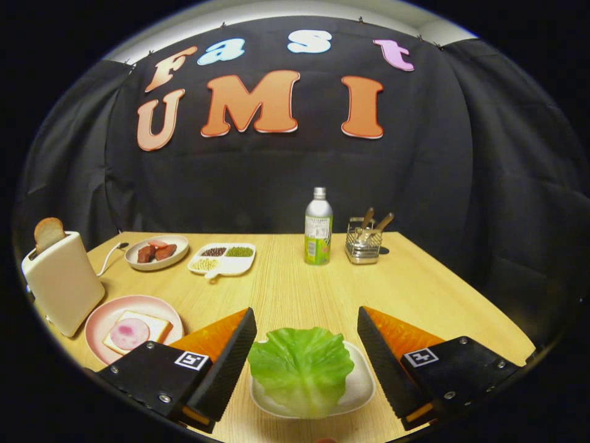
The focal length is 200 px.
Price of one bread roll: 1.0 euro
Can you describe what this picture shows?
A two-fingered gripper reaches over a wooden table set with lettuce on a white dish, bread with a pink slice on a plate, a toaster, a bottle and other food, in front of a dark curtain with colourful letters.

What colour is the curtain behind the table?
Black

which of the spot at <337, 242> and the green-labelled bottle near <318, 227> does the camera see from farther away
The spot at <337, 242>

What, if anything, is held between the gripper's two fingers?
Nothing is clearly being held

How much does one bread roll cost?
1.0 euro

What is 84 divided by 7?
84 divided by 7 is 12.

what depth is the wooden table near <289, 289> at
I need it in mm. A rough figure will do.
About 384 millimeters

